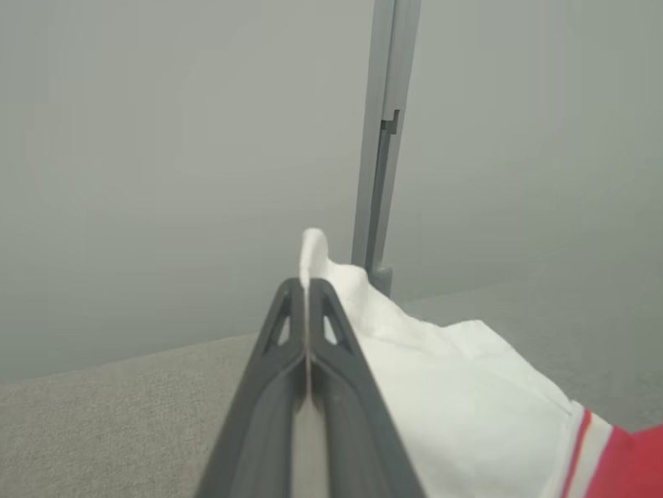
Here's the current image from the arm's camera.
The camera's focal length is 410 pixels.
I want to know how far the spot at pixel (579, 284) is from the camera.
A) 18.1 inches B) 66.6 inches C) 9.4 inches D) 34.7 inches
A) 18.1 inches
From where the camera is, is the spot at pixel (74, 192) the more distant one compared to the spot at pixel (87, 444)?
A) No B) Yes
B) Yes
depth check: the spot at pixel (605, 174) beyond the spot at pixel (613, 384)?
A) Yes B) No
A) Yes
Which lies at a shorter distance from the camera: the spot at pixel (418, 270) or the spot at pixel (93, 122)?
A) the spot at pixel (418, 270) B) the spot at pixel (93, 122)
B) the spot at pixel (93, 122)
